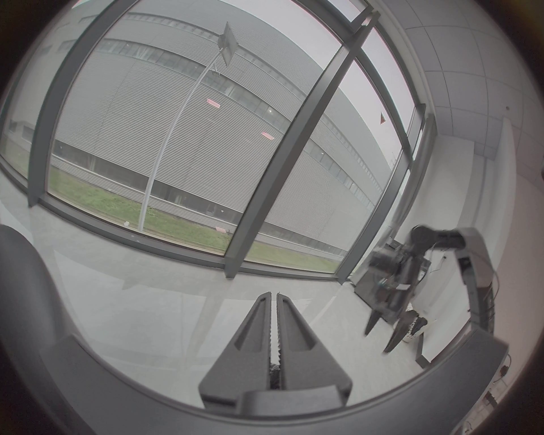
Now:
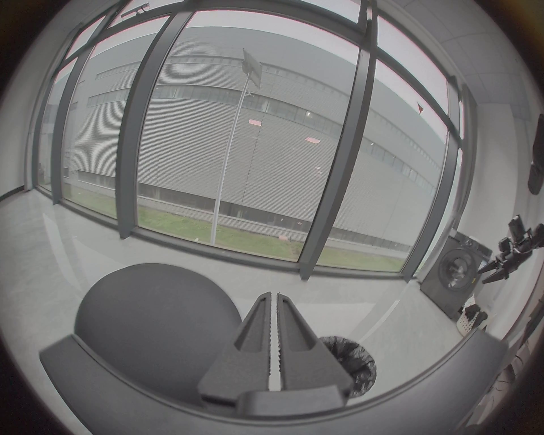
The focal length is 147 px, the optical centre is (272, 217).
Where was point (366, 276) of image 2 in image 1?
[300, 276]
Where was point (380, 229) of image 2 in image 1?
[318, 229]
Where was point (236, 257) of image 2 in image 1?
[147, 243]
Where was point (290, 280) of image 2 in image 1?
[213, 278]
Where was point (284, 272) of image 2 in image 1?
[205, 267]
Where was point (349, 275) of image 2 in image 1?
[282, 274]
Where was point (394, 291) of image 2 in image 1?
[328, 293]
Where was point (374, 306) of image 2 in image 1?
[308, 309]
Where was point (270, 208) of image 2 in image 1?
[194, 187]
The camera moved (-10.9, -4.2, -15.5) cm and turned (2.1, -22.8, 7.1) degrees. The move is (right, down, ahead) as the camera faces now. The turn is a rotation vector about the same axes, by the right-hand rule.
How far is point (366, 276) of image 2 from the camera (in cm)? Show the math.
In image 1: (300, 276)
Lens distortion: too large to triangulate
Estimated depth ≈ 128.1 cm
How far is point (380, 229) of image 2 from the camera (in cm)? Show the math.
In image 1: (318, 229)
Lens distortion: too large to triangulate
Estimated depth ≈ 117.9 cm
